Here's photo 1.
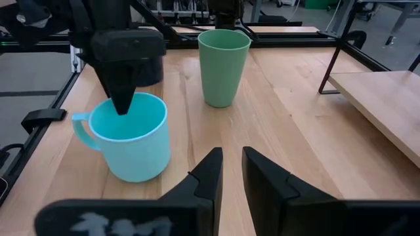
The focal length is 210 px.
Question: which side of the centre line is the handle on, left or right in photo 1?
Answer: Left.

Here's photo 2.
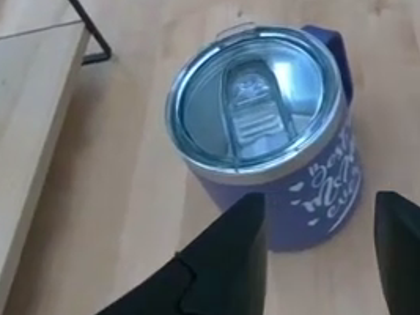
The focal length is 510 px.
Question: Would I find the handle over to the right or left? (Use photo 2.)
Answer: Right.

